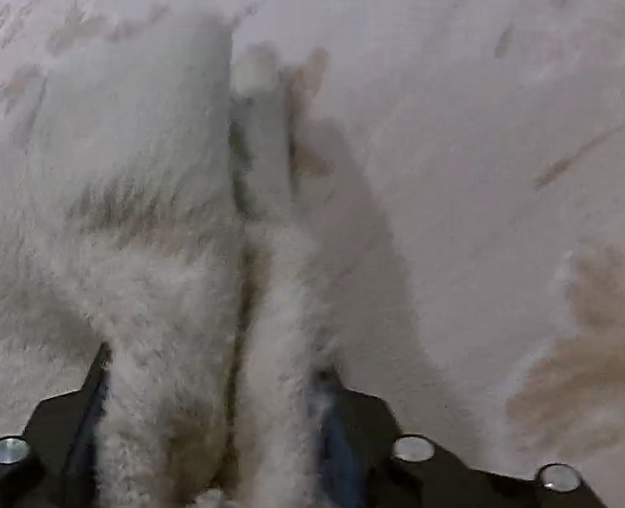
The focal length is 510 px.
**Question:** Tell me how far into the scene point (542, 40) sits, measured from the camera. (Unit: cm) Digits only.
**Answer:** 19.7

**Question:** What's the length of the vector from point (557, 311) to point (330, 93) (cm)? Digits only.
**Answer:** 14.1

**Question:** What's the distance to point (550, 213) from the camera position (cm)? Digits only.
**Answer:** 16.3

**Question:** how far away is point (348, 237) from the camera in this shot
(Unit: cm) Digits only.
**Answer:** 18.8

